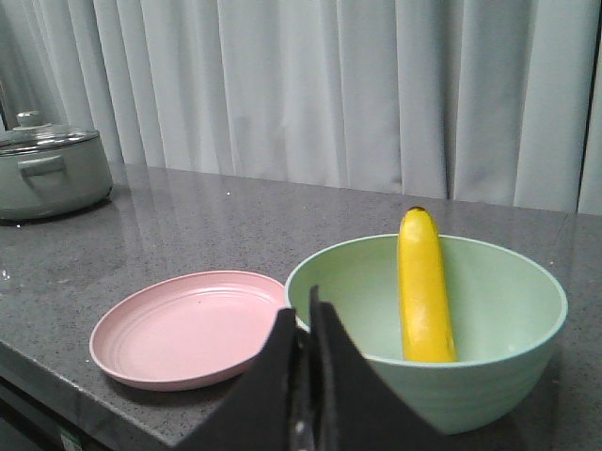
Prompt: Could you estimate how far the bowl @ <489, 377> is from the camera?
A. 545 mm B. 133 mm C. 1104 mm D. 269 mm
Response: D

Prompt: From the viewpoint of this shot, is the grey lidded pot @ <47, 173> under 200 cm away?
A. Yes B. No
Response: A

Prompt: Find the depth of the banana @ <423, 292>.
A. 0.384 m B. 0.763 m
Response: A

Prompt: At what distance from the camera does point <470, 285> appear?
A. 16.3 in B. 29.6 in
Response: A

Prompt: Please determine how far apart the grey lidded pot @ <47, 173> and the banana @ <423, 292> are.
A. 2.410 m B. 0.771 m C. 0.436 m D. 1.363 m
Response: B

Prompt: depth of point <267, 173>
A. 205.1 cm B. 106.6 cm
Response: B

